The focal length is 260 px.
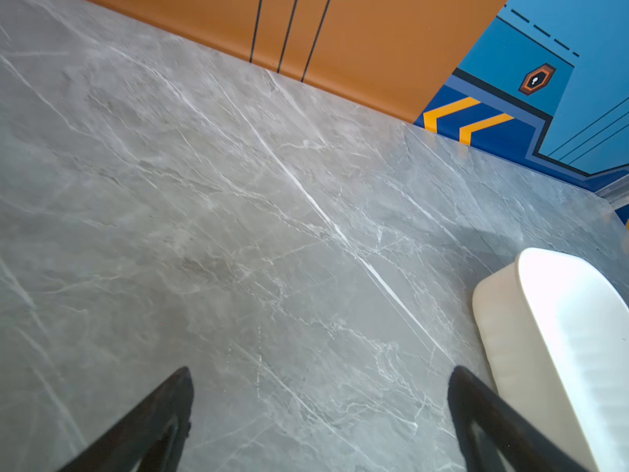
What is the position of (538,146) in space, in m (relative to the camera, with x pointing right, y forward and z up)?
(0.444, 0.500, 0.166)

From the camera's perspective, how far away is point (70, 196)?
192 mm

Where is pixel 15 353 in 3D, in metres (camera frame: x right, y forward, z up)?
(-0.157, 0.147, -0.058)

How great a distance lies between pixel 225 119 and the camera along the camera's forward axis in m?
0.277

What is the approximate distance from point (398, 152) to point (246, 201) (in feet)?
0.763

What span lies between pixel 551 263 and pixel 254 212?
305 millimetres

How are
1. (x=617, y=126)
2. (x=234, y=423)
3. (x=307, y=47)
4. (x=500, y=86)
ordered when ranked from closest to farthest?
(x=234, y=423)
(x=307, y=47)
(x=500, y=86)
(x=617, y=126)

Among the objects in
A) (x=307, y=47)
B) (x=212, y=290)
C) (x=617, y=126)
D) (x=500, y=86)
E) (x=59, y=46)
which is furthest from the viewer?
(x=617, y=126)

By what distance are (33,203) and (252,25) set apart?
0.295 m

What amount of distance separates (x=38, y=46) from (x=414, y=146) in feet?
1.373

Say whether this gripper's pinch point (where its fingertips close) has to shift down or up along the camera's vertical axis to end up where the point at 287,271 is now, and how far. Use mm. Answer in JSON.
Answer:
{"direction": "up", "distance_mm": 22}

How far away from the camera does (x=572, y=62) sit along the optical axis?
0.373 m

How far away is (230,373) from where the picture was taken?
0.175 metres

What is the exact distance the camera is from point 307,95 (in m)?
0.347

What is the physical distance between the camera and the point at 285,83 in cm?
34.2

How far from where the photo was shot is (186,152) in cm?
24.2

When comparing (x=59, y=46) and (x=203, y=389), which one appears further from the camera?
(x=59, y=46)

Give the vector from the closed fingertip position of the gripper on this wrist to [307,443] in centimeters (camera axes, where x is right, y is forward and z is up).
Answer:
(-0.8, 7.7, -7.5)

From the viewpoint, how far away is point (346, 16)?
0.330 metres

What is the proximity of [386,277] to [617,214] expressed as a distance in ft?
2.281

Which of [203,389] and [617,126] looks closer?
[203,389]

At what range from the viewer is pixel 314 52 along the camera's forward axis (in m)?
0.364

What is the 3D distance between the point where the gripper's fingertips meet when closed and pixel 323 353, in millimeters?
112

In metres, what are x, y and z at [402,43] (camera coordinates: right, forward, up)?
(0.122, 0.355, 0.248)

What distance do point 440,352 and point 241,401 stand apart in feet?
0.570

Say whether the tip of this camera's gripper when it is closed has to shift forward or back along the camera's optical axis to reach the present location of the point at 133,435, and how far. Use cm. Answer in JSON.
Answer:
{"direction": "back", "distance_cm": 2.9}

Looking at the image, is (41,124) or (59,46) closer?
(41,124)
